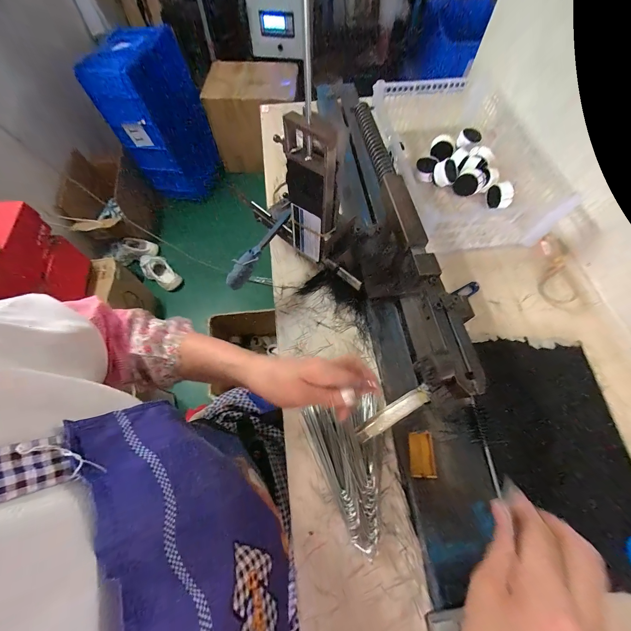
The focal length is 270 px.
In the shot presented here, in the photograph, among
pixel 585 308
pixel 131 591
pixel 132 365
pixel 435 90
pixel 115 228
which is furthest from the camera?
pixel 115 228

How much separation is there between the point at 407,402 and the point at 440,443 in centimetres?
12.6

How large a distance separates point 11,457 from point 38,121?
142.7 centimetres

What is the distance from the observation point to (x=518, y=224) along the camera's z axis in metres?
0.503

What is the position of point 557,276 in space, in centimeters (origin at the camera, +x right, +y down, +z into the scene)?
(45.7, -7.4, 50.9)

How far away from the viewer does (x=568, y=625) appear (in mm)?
151

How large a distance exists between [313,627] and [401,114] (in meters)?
0.918

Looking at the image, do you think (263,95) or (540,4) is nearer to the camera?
(540,4)

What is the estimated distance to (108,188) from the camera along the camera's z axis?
1169mm

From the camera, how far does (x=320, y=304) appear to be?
49.4 cm

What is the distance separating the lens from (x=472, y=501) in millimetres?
324

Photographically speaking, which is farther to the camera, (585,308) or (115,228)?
(115,228)

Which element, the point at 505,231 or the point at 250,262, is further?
the point at 505,231

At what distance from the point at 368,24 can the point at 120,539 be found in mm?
2223

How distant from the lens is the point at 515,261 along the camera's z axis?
0.529 meters

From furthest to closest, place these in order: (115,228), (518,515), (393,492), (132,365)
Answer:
1. (115,228)
2. (393,492)
3. (132,365)
4. (518,515)

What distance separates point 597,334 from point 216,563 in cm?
63.2

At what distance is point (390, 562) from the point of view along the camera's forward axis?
34.2 centimetres

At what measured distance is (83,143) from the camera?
1050 mm

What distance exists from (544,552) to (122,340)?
0.397 metres

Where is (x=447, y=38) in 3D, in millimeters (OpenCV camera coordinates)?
(802, -1685, 1638)

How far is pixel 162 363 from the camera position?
30.2 cm

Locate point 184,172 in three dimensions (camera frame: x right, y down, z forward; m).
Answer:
(-0.496, -0.541, 1.023)
